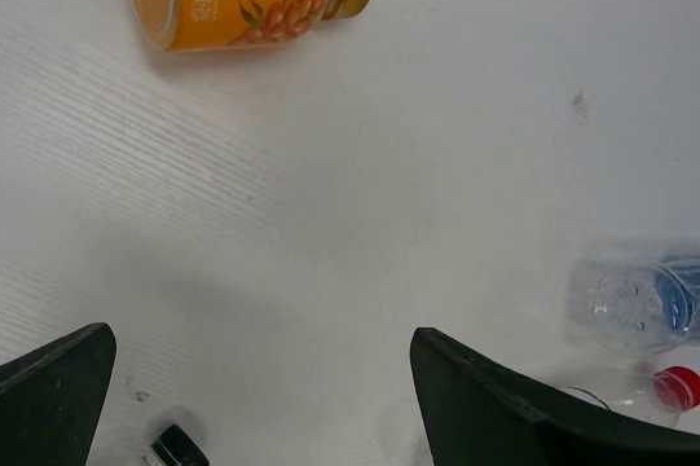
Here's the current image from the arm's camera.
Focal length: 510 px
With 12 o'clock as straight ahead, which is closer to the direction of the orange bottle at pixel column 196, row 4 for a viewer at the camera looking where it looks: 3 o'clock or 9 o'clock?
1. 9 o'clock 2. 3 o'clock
1.
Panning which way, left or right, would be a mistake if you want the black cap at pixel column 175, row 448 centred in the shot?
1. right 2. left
1.
